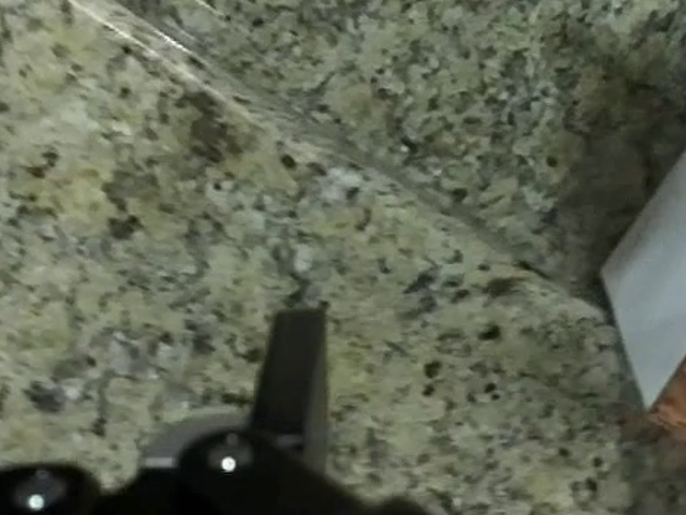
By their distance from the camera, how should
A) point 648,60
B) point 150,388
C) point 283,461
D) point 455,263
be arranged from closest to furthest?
point 283,461, point 455,263, point 150,388, point 648,60

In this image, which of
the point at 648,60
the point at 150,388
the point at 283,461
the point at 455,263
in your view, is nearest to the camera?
the point at 283,461

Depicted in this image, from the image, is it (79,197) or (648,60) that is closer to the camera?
(79,197)

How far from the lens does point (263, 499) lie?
4.29 inches

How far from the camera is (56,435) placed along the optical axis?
0.578m

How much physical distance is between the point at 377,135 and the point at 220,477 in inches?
21.03

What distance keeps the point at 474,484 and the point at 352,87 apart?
0.241 metres

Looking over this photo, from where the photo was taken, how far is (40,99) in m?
0.543

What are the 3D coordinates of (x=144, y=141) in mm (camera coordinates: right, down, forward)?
(-97, -57, 539)

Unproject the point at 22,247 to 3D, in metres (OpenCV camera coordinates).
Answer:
(-0.161, -0.005, 0.560)

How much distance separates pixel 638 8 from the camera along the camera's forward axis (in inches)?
23.63

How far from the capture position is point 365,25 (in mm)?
625

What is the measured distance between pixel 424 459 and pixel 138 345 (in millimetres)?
158

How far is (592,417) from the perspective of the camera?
0.533 meters

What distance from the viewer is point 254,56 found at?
0.638 metres

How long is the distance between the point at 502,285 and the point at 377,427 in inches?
3.86

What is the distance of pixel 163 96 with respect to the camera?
53.3 cm

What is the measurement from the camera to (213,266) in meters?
0.546

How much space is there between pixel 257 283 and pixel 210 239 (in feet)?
0.105

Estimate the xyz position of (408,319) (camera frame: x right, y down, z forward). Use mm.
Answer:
(33, 31, 537)

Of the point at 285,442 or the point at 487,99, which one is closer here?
the point at 285,442

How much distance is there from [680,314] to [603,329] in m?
0.114

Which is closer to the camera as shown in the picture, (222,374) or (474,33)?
(222,374)
